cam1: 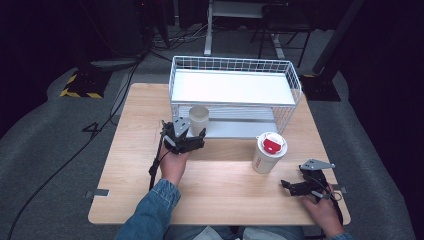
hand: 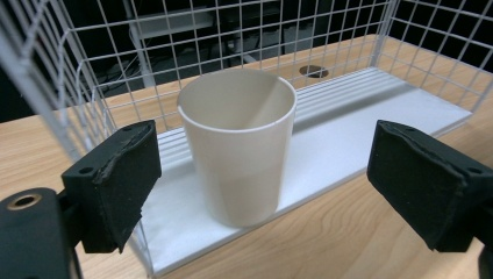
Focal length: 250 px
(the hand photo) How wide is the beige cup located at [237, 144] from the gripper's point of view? 65 millimeters
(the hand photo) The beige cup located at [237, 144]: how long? 118 millimeters
